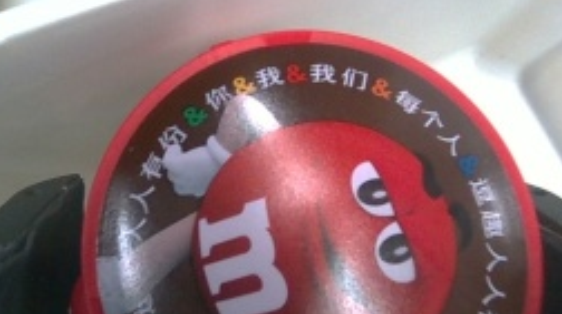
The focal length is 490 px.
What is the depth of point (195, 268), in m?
0.064
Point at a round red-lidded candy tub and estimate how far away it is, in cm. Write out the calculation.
Position in the image: (306, 301)
Edges: (83, 234), (536, 234)
Size in pixels = 536 - 83 = 453 px
Physical size ≈ 6.1 cm
Depth = focal length * physical size / size in pixels = 490 * 6.1 / 453 = 6.6 cm
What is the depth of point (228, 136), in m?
0.068
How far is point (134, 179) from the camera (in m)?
0.067
